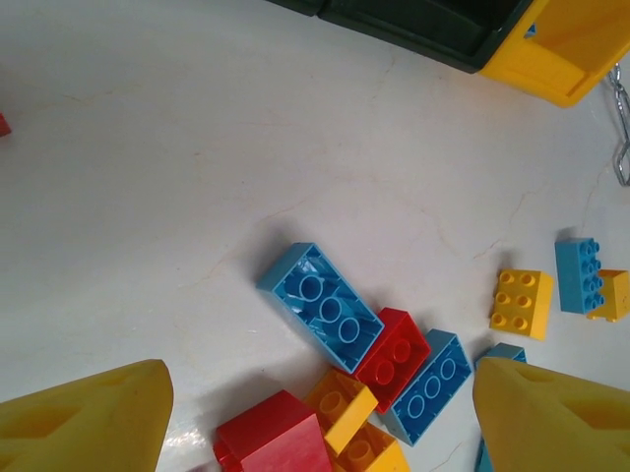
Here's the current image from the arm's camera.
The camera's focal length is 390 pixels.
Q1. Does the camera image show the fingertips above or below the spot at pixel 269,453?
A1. In the camera image, the fingertips are above the spot at pixel 269,453.

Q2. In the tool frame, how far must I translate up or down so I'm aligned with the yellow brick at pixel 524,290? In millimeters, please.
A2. Go 85 millimeters down.

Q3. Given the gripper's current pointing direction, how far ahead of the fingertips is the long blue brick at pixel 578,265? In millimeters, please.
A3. 220 millimeters from the fingertips.

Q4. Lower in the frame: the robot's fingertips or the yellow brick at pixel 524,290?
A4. In the frame, the robot's fingertips appear lower than the yellow brick at pixel 524,290.

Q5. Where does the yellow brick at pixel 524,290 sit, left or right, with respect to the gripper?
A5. For the yellow brick at pixel 524,290, it's right.

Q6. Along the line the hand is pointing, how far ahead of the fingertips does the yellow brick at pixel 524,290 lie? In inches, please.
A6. 6.6 inches ahead.

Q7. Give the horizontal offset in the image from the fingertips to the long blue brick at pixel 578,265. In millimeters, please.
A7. Probably 224 millimeters right.

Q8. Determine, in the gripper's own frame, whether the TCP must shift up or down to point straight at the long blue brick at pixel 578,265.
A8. Move down.

